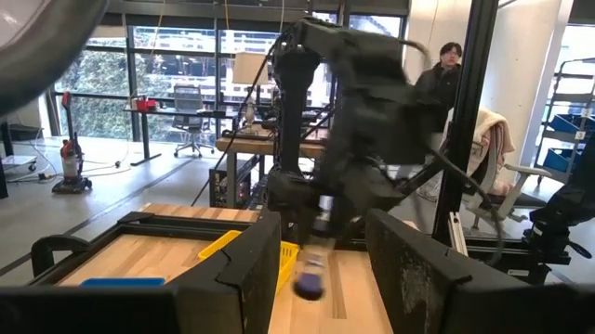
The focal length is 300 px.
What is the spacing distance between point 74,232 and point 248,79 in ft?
6.15

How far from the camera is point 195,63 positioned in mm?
4486

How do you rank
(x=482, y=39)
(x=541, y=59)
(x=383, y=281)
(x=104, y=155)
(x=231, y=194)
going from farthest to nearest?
(x=104, y=155) → (x=541, y=59) → (x=231, y=194) → (x=482, y=39) → (x=383, y=281)

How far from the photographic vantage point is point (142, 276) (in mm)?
538

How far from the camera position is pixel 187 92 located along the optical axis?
4554 millimetres

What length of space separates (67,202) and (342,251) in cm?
327.6

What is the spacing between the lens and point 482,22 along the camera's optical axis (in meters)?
0.55

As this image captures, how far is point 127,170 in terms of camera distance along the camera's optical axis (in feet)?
12.98

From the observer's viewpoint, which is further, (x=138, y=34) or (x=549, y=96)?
(x=138, y=34)

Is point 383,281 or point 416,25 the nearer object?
point 383,281

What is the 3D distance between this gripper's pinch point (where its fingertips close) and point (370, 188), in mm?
236

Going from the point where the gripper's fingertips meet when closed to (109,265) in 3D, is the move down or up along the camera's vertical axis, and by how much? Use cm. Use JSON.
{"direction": "down", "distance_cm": 16.2}

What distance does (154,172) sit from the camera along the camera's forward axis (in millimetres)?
3971

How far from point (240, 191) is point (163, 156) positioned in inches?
116.44

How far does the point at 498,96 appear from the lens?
353.6 centimetres

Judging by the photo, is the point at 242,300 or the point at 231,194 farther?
the point at 231,194

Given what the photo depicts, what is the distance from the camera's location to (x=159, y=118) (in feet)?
15.32

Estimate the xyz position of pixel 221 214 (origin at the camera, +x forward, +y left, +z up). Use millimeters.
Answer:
(807, 209, -120)

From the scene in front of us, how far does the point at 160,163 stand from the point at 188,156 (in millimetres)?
524

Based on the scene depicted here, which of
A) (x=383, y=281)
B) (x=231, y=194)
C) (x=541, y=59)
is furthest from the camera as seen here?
(x=541, y=59)

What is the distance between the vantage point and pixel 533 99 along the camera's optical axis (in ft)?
11.42

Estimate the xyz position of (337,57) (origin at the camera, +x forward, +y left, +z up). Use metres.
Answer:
(0.335, -0.043, 0.126)

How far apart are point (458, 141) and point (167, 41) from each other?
15.916ft

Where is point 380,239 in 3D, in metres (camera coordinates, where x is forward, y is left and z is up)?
(0.091, -0.025, -0.021)

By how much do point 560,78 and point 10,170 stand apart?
649.3cm

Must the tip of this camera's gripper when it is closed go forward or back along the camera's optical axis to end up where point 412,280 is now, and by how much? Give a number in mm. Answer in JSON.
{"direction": "back", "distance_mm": 37}

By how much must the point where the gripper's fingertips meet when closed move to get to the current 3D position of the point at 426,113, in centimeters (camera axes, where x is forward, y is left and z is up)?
(18.3, -11.3, 7.4)
